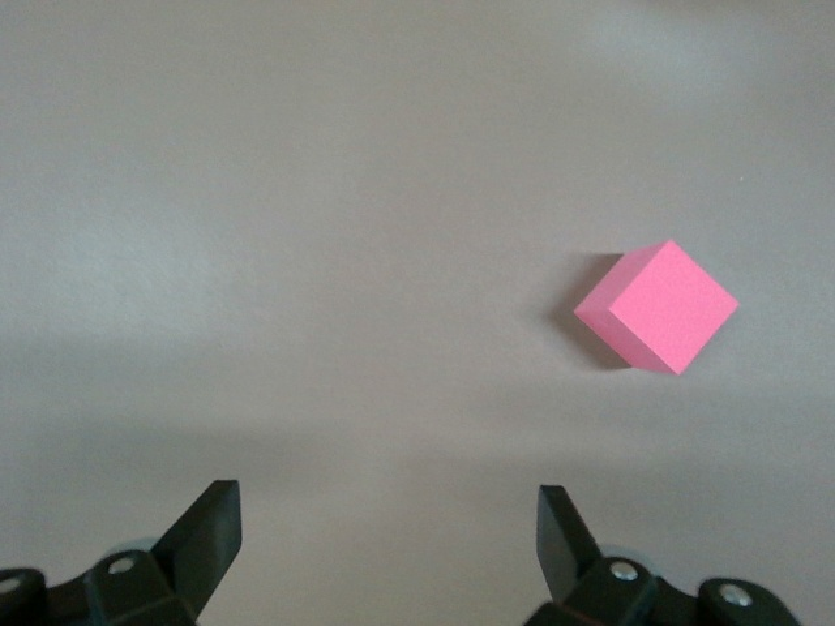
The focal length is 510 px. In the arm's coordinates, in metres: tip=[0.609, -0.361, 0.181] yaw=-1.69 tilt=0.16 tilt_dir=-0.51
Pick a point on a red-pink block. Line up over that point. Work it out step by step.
Red-pink block: pixel (656, 307)
Where the gripper would land: (390, 425)
Offset right in the image ≈ 0.158 m
Offset up in the image ≈ 0.074 m
Image right, in the arm's axes = (cos(yaw), sin(yaw)) = (cos(-1.69), sin(-1.69)) = (-0.119, -0.993)
Image up, in the arm's axes = (-sin(yaw), cos(yaw)) = (0.993, -0.119)
Move = offset right * image right + offset up * image up = 0.158 * (-0.119, -0.993) + 0.074 * (0.993, -0.119) = (0.055, -0.166) m
Target = tip + move = (0.609, -0.361) + (0.055, -0.166) = (0.664, -0.527) m
Distance to move = sqrt(0.055^2 + (-0.166)^2) = 0.175 m
Lined up before the move (within 0.02 m)? 0.175 >= 0.02, so no
